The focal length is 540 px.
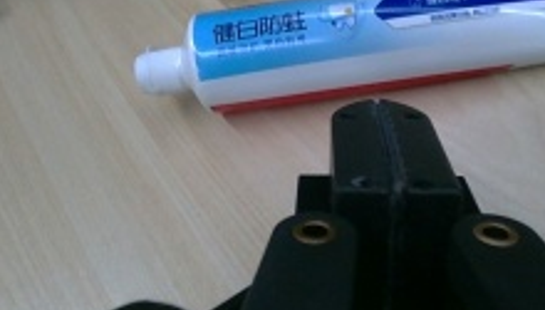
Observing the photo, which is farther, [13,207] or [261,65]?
[13,207]

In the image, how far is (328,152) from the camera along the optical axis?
0.19 meters

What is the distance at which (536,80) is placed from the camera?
0.18 metres

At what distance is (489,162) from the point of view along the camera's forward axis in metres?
0.17

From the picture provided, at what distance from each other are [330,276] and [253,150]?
0.457ft

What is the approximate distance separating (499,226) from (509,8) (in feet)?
0.42

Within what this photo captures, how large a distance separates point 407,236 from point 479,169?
0.11 meters

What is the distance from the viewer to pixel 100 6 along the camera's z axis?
0.28m

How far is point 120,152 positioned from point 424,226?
0.17 metres

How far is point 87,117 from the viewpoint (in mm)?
234

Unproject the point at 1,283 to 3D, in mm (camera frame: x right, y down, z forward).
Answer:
(-93, 44, 201)

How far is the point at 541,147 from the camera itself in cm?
16.9

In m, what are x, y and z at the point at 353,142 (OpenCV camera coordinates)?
(0.014, -0.002, 0.089)

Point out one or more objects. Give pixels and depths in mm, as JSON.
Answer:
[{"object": "toothpaste tube", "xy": [442, 31], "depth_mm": 175}]

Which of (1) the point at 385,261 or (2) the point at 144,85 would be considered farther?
(2) the point at 144,85

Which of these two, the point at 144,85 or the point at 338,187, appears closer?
the point at 338,187

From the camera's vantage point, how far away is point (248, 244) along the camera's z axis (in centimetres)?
18.2

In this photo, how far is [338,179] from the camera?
79 mm
